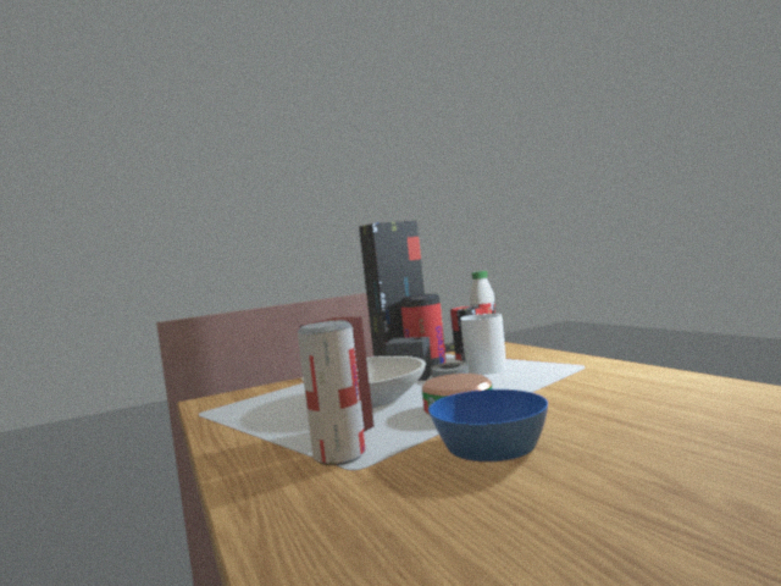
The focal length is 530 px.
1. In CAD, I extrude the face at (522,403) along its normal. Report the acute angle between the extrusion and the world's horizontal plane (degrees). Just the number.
17
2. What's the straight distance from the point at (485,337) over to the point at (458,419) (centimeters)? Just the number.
26
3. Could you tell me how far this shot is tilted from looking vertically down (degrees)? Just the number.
86
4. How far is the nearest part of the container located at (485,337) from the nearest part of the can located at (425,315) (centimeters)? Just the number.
5
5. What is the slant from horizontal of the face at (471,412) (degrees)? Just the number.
69
